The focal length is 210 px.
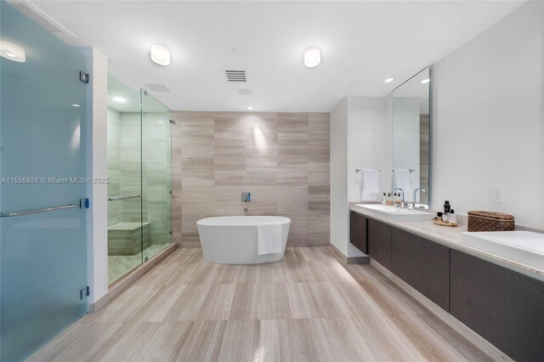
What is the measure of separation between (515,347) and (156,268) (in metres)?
3.47

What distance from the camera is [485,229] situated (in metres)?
1.54

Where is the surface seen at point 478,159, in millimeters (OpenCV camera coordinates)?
(1824, -192, 1831)

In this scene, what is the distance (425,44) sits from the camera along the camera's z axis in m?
1.89

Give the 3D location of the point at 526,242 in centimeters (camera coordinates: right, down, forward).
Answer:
(151, 36, 122)

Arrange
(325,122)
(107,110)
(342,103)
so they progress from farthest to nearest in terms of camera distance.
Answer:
(325,122) > (342,103) > (107,110)

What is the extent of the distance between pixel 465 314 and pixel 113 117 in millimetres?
3725

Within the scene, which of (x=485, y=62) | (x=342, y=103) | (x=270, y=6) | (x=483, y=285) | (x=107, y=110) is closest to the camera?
(x=483, y=285)

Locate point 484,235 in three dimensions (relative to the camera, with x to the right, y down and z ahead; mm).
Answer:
(1385, 357, 1346)

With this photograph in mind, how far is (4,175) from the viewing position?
132 cm

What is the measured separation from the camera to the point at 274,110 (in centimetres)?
368

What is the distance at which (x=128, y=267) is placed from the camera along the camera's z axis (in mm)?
2580

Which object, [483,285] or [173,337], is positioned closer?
[483,285]

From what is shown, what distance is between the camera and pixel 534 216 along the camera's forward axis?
145cm

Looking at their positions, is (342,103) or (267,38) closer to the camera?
(267,38)

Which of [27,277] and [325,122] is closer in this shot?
[27,277]

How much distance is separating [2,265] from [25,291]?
263 mm

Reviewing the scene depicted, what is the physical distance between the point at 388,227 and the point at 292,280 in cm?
127

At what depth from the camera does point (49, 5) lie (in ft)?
4.84

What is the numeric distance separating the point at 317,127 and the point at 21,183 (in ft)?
11.9

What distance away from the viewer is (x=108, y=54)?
2.04m

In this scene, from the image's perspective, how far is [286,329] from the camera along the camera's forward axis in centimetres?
170

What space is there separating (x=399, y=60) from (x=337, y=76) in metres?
0.63
